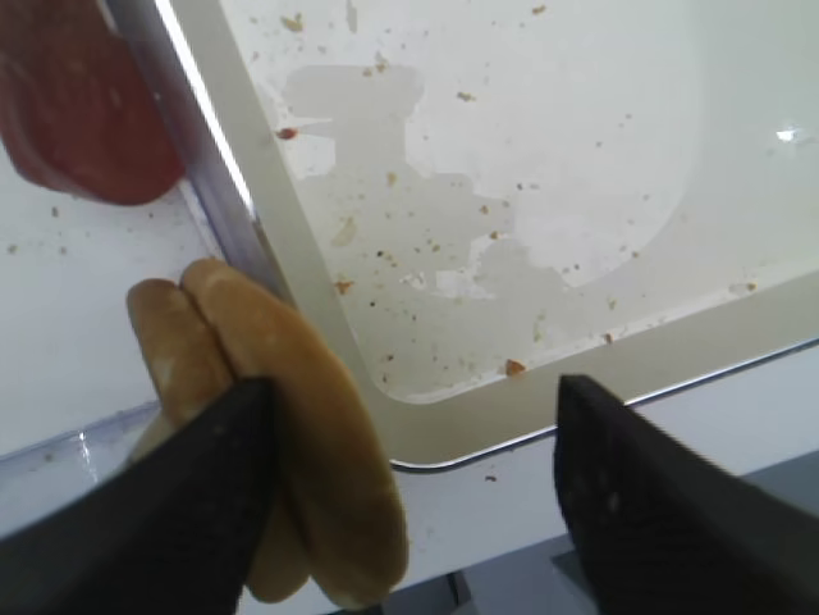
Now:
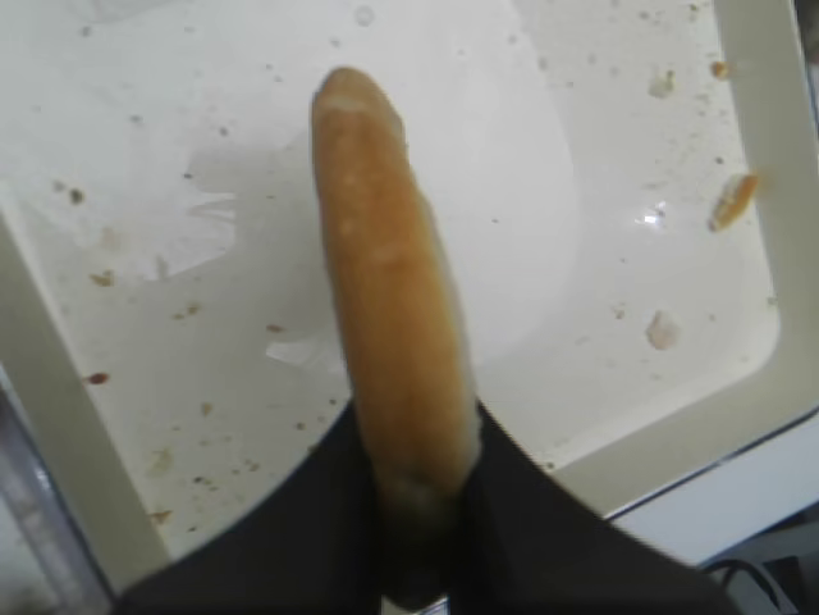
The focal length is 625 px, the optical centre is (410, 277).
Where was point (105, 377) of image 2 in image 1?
[293, 133]
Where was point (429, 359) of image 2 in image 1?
moved
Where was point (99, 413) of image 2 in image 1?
[289, 171]
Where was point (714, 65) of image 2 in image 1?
out of view
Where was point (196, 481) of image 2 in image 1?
[378, 255]
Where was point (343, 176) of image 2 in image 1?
moved
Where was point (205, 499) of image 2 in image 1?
[386, 274]
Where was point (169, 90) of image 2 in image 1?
out of view
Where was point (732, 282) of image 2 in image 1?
out of view
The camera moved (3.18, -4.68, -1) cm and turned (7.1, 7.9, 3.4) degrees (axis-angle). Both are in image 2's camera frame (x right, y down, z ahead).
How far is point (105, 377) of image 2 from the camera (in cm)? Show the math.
Match in image 1: (293, 133)
Lens distortion: small
With the camera's turn undone = (293, 133) rotated by (-7.1, -7.9, -3.4) degrees = (198, 219)
Disparity in y = 219 - 377 = -158 px
Pixels from centre = 219 - 277 = -58 px
Depth = (focal length · move down - pixels from centre · move ahead) / disparity = (625 · (-4.68) - (-58) · (-1)) / (-158) = (-2925 - 58) / (-158) = -2983 / (-158) = 18.9 cm
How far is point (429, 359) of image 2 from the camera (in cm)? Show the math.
Match in image 1: it moved, so can't triangulate
Depth ≈ 7.5 cm
